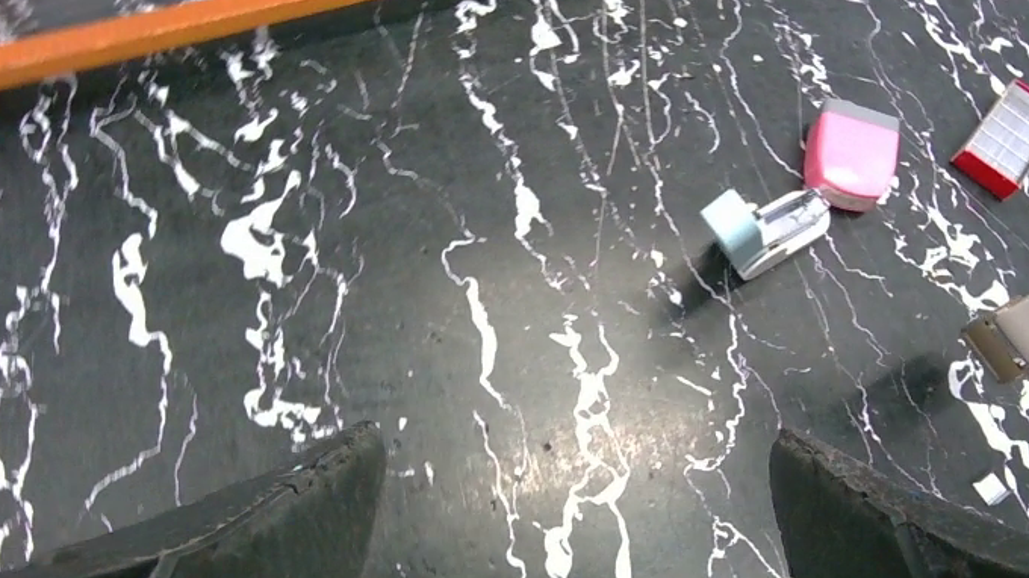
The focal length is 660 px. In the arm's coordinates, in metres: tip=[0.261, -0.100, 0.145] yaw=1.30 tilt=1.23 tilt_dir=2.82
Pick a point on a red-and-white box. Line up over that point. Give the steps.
Red-and-white box: pixel (1023, 121)
Where the gripper would land: (530, 513)
Error right in the image: about 0.275 m
Error up in the image: about 0.224 m
Image right, in the arm's axes = (cos(yaw), sin(yaw)) = (cos(1.30), sin(1.30)) = (0.267, 0.964)
Image up, in the arm's axes = (-sin(yaw), cos(yaw)) = (-0.964, 0.267)
Move = error right * image right + error up * image up = 0.275 * (0.267, 0.964) + 0.224 * (-0.964, 0.267) = (-0.143, 0.325) m
Goal = tip + move = (0.261, -0.100) + (-0.143, 0.325) = (0.118, 0.225) m
Distance to move = sqrt((-0.143)^2 + 0.325^2) = 0.355 m
Lined up before moving (within 0.02 m)? 0.355 >= 0.02, so no
